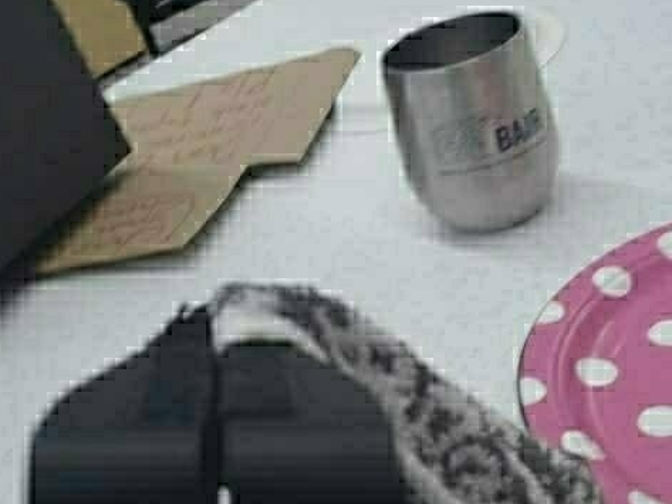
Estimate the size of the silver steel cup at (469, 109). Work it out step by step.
Real size ≈ 11.8 cm
Endpoints: (447, 19), (499, 227)
Apparent size = √((499 − 447)² + (227 − 19)²) = 214 px
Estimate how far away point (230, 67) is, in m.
0.87
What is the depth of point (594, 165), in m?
0.52
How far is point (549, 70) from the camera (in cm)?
64.0
